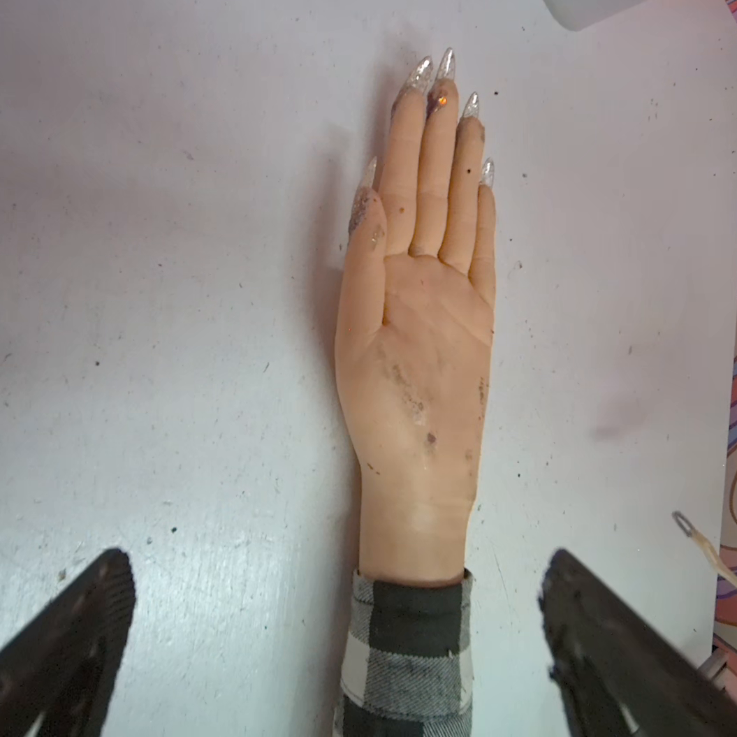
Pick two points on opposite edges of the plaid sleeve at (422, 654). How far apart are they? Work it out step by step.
True span ≈ 4.9 cm
Edge pixels: (344, 654), (469, 654)
Span in pixels = 469 − 344 = 125 px
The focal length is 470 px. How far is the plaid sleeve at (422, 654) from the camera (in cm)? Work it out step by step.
Depth = focal length × true span / span in pixels = 470 × 4.9 / 125 = 18.4 cm
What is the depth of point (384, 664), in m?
0.178
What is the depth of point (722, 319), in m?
0.548
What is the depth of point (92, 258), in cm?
14.3
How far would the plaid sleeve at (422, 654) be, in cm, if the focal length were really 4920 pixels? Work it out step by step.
Depth = focal length × true span / span in pixels = 4920 × 4.9 / 125 = 192.9 cm
